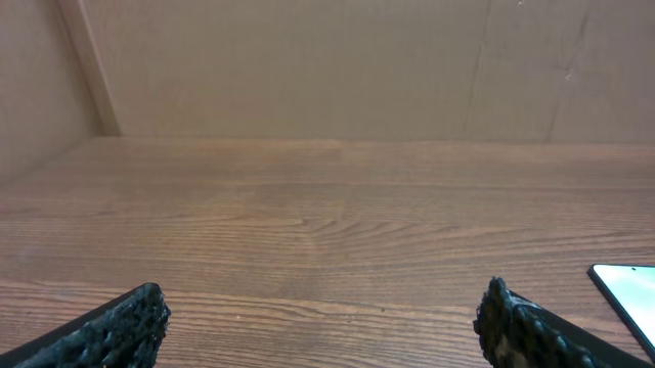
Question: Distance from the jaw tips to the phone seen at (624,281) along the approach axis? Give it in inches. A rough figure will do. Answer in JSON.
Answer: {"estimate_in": 6}

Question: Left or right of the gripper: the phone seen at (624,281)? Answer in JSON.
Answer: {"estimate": "right"}

